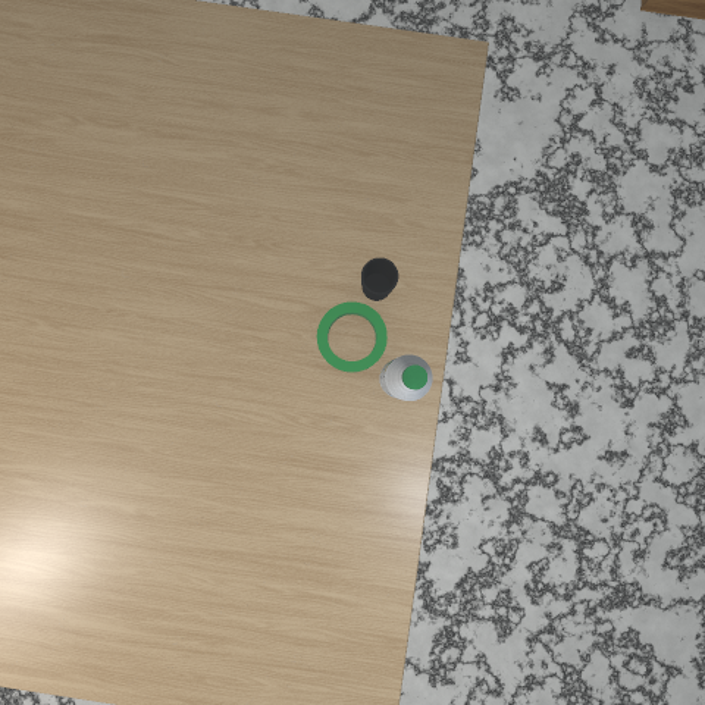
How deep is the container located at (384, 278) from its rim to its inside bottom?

Roughly 7 centimetres.

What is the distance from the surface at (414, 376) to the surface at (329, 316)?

Roughly 21 centimetres.

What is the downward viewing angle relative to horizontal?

Roughly 86 degrees.

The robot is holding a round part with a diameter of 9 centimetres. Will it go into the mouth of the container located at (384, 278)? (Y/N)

N.

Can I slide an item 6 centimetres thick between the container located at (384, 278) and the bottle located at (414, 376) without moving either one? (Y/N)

Y.

